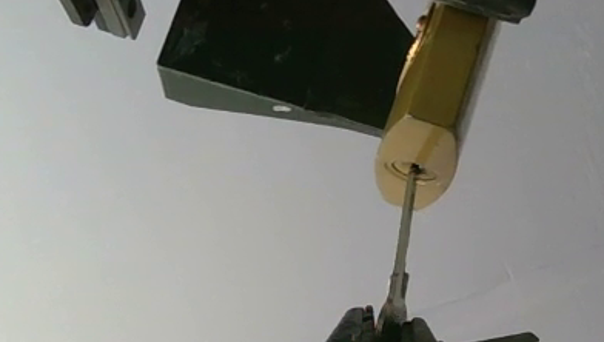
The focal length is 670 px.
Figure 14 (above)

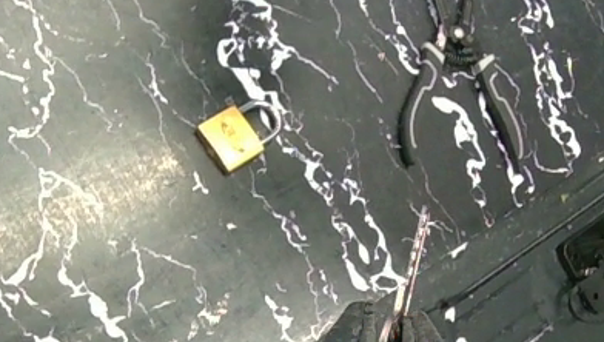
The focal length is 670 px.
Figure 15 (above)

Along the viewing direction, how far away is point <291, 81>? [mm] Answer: 503 mm.
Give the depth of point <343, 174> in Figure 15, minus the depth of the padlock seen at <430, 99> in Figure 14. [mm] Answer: 382 mm.
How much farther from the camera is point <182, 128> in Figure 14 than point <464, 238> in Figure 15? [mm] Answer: 194 mm.
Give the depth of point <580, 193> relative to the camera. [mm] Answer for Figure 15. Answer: 584 mm.
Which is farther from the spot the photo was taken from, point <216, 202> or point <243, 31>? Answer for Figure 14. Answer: Point <216, 202>.
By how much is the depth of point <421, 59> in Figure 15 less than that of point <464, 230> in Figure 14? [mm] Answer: 136 mm.
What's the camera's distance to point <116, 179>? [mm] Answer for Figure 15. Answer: 440 mm.
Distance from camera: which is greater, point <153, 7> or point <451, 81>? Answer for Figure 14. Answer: Point <153, 7>.
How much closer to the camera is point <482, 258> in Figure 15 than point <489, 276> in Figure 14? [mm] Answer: 156 mm.
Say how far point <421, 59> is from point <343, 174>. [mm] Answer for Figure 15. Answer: 128 mm.
